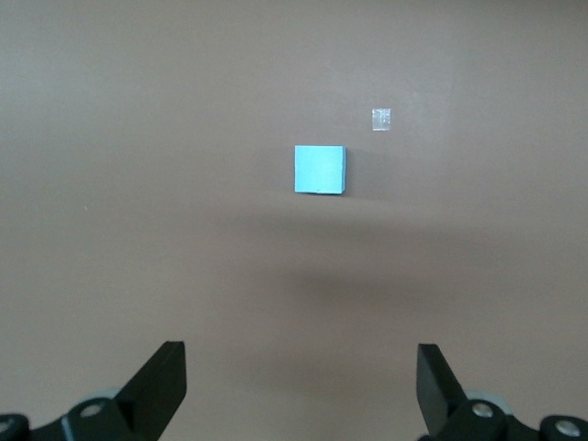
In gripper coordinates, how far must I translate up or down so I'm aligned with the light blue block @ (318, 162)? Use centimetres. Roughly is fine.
8 cm up
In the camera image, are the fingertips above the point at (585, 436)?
yes
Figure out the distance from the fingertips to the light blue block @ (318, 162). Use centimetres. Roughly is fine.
39 cm
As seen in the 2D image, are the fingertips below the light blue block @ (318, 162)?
yes
